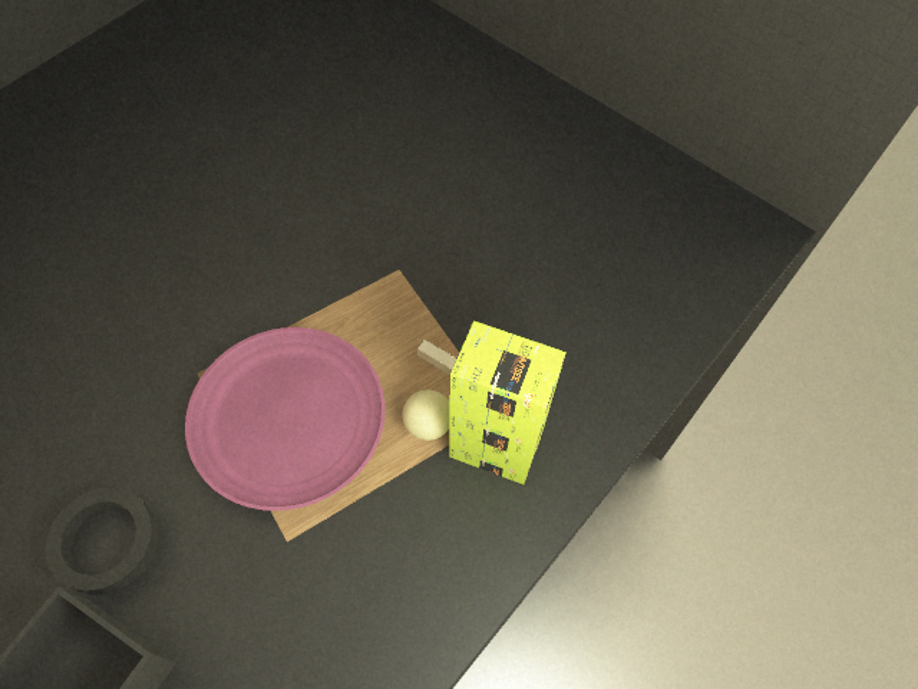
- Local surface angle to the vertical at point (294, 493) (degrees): 72
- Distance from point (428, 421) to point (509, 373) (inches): 7.1
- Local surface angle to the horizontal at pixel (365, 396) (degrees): 18
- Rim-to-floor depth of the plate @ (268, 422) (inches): 0.5
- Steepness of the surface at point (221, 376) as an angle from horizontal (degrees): 20
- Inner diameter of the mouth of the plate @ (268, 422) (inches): 8.6
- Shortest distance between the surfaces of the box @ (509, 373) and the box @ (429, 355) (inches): 1.9
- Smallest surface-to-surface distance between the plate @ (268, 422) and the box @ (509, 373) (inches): 3.1
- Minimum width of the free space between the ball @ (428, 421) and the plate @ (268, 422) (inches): 0.9
